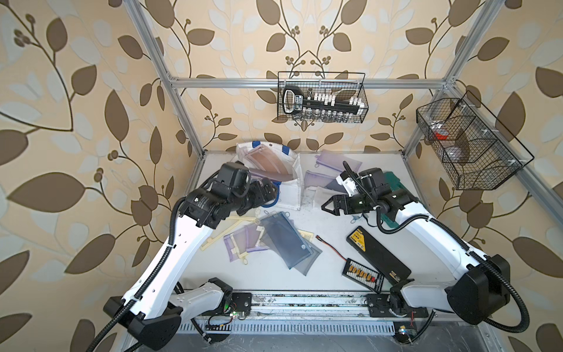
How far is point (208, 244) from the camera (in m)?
0.90
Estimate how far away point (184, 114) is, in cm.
105.6
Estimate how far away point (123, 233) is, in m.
0.71
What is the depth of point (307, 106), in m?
0.88
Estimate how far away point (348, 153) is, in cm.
125.7
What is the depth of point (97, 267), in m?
0.62
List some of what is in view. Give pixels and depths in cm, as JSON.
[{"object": "pink mesh pouch", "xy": [260, 153], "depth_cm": 96.6}, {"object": "black charger board", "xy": [372, 279], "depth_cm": 79.5}, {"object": "aluminium frame", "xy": [446, 89], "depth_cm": 92.8}, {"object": "purple mesh pouch", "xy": [311, 178], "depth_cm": 113.5}]
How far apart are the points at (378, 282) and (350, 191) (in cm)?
36.7
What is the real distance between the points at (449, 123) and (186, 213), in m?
1.02
